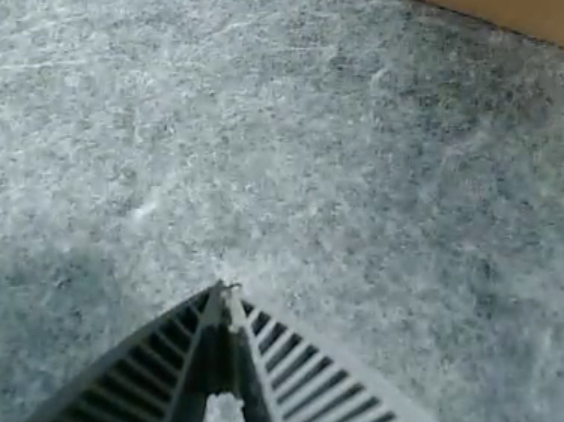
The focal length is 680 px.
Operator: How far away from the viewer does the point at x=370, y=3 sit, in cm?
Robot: It's roughly 19.4 centimetres from the lens.
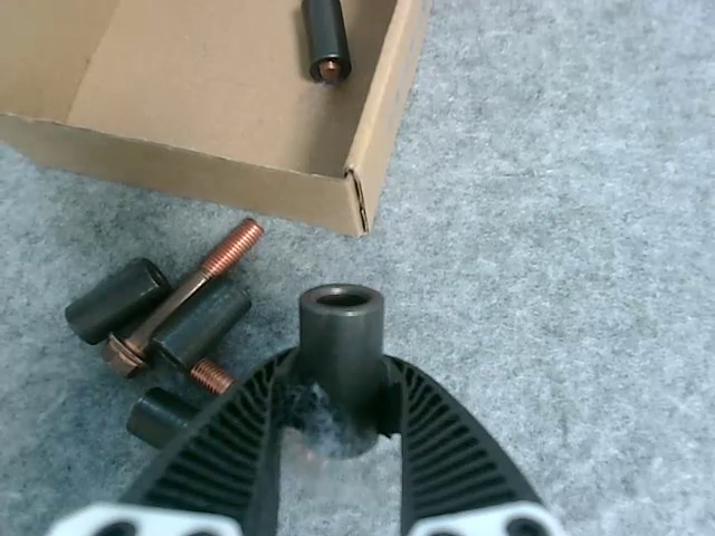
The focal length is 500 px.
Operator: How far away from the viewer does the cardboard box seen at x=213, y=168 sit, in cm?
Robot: It's roughly 16.9 centimetres from the lens.
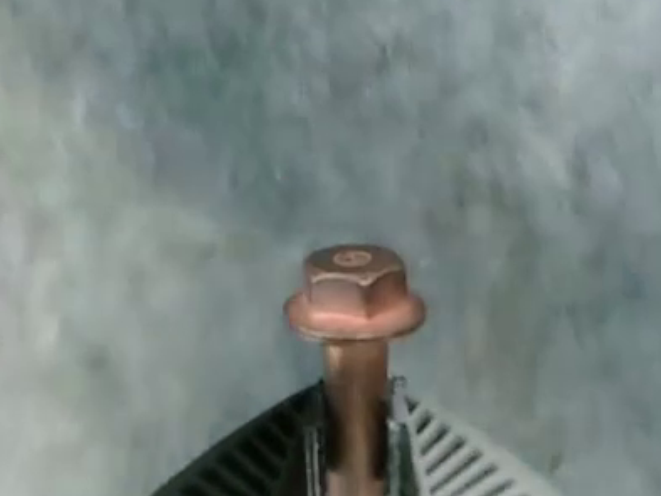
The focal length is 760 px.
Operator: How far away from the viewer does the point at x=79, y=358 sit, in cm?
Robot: It's roughly 16.3 centimetres from the lens.
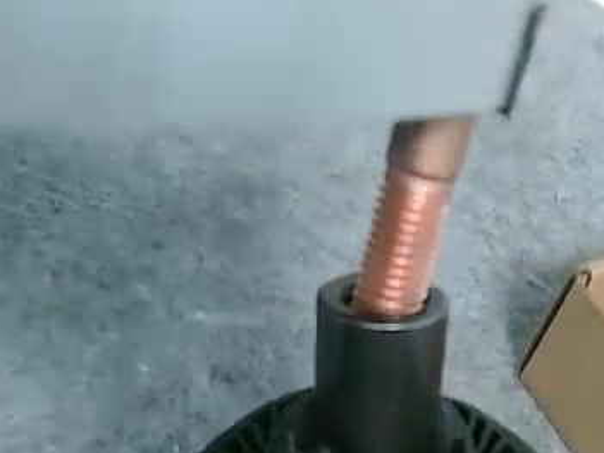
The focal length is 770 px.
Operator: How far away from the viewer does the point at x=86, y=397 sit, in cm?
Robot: It's roughly 21.1 centimetres from the lens.
